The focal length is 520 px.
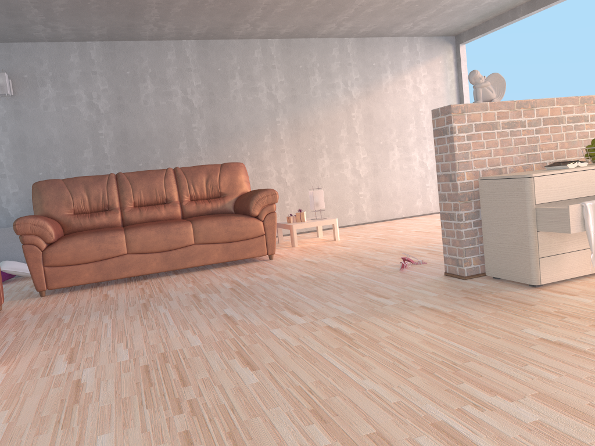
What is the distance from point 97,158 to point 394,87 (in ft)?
12.9

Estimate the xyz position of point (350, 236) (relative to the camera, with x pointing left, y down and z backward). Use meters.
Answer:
(-0.61, 0.15, -5.87)

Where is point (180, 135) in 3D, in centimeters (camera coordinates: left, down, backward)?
(139, -103, -610)

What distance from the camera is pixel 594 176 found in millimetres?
2844

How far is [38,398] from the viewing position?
1.97m

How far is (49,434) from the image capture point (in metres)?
1.64

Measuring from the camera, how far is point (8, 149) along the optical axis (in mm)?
5500

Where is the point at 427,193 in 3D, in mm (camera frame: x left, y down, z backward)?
(-1833, -422, -7273)

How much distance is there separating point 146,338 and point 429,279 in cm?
173

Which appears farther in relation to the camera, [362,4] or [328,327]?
[362,4]

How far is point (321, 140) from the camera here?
6.70 m

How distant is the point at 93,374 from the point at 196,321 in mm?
754

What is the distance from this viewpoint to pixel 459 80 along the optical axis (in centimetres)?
733

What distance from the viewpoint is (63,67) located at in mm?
5640

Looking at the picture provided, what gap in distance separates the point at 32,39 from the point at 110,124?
114 centimetres

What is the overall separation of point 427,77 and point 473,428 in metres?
6.48

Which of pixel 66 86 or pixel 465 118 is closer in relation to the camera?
pixel 465 118

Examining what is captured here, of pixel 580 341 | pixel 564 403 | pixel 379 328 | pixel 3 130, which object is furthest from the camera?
pixel 3 130

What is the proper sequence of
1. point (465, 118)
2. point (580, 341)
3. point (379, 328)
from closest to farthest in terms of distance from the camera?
point (580, 341) → point (379, 328) → point (465, 118)

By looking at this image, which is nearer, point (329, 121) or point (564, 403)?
point (564, 403)

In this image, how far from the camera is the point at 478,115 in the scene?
311cm

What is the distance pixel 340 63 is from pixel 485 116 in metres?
3.92

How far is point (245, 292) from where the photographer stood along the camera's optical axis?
3.46m
